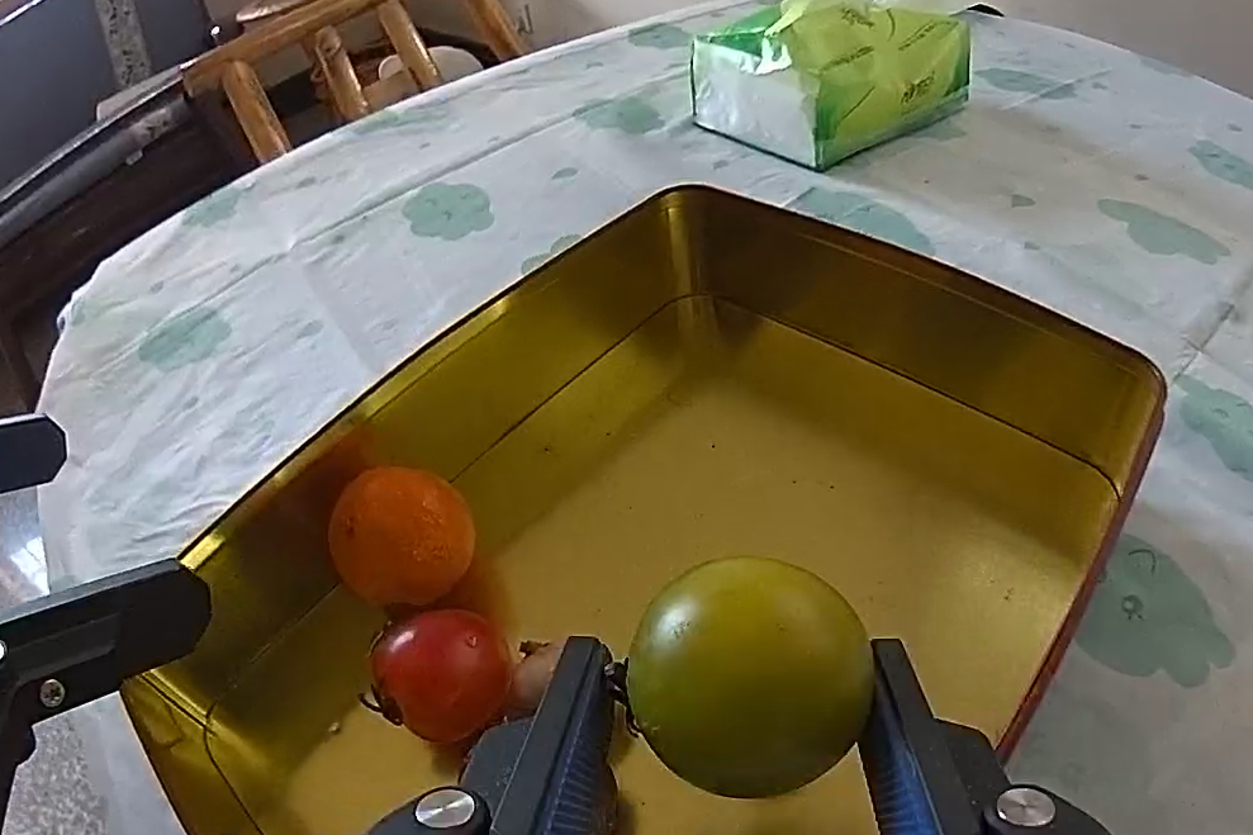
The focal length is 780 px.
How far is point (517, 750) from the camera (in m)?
0.09
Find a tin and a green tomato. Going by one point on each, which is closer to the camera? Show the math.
Tin: pixel (1142, 412), depth ≈ 18.8 cm
Green tomato: pixel (753, 678), depth ≈ 9.7 cm
Comparison: 9.7 < 18.8
Closer: green tomato
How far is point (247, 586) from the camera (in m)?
0.18
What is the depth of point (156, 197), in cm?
145.6
